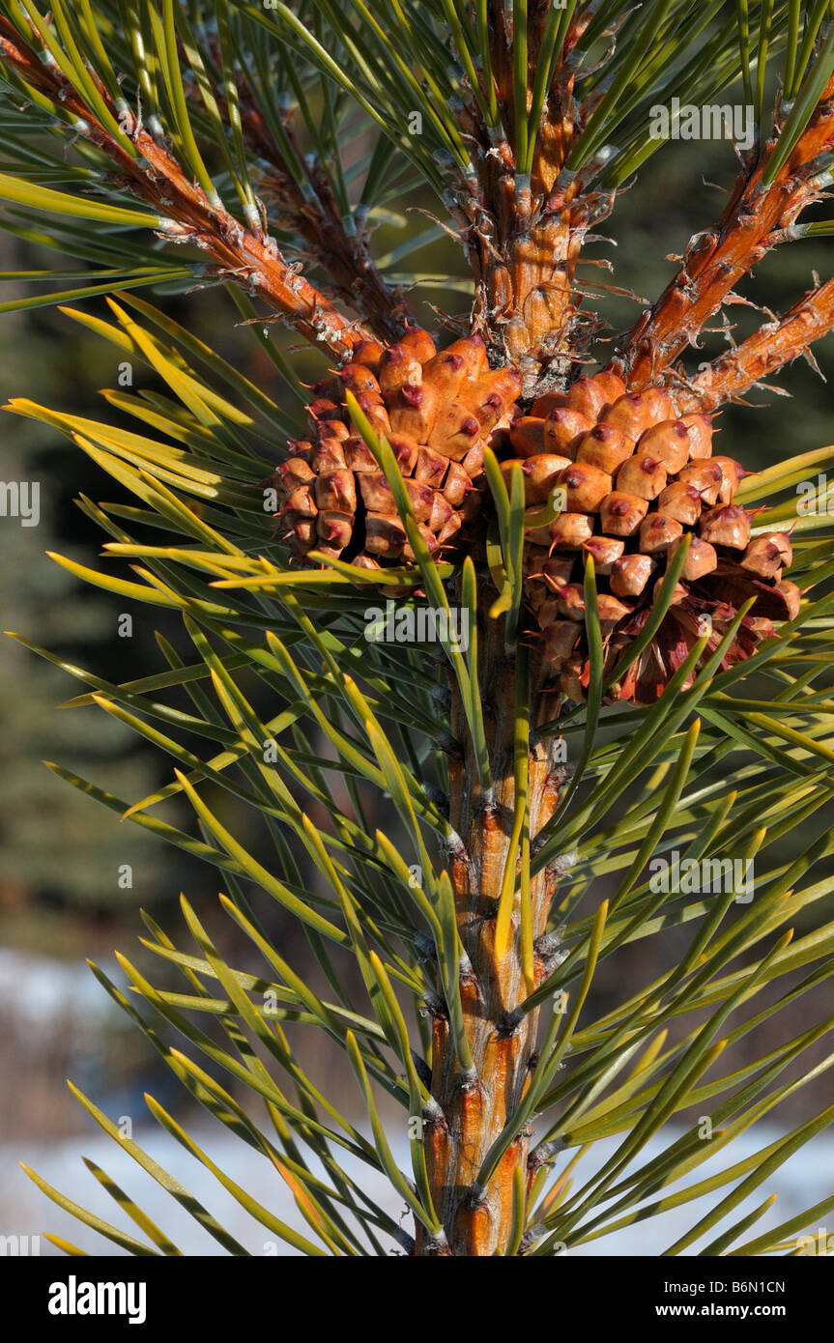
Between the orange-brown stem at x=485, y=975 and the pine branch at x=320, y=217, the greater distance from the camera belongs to the pine branch.
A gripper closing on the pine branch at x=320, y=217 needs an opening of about 1.0 centimeters.
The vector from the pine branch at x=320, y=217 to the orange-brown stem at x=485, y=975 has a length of 15.5 centimeters.
